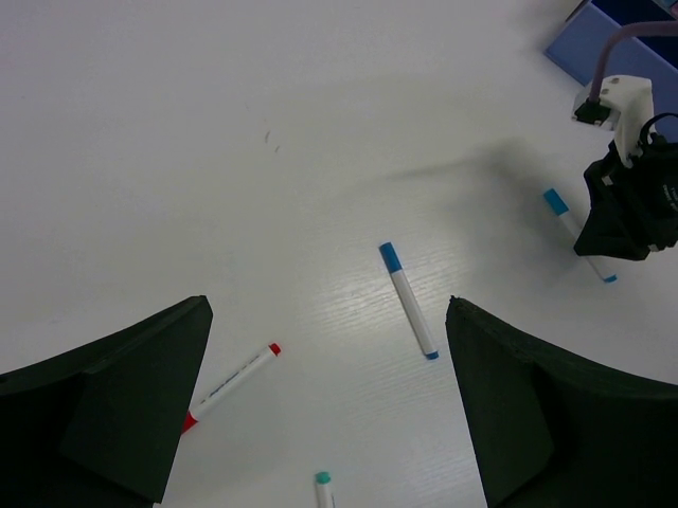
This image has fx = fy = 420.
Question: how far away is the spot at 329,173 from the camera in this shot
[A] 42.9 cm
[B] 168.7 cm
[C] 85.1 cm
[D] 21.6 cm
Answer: A

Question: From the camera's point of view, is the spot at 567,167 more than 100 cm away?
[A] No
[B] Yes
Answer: A

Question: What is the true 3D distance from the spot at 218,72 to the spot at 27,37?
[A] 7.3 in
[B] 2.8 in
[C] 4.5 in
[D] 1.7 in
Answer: A

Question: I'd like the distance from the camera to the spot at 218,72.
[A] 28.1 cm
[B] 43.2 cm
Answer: B

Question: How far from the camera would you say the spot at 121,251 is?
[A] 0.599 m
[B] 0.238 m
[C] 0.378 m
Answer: C

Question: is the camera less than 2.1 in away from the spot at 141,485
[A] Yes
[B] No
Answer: B

